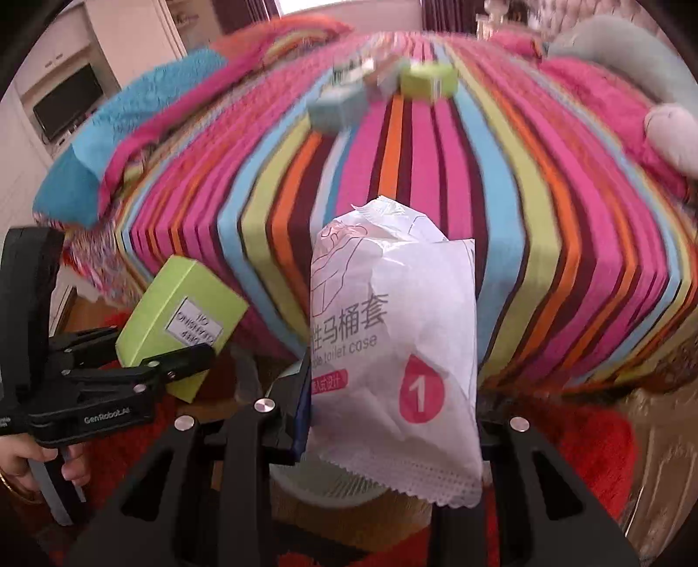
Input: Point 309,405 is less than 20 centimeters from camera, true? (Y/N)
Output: Y
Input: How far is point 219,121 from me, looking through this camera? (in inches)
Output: 17.9 inches
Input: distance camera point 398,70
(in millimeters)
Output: 299 millimeters
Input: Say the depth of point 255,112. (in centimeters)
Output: 42.0 centimeters
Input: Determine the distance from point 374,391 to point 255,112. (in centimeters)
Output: 54.8 centimeters
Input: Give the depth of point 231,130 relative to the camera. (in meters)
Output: 0.394 meters
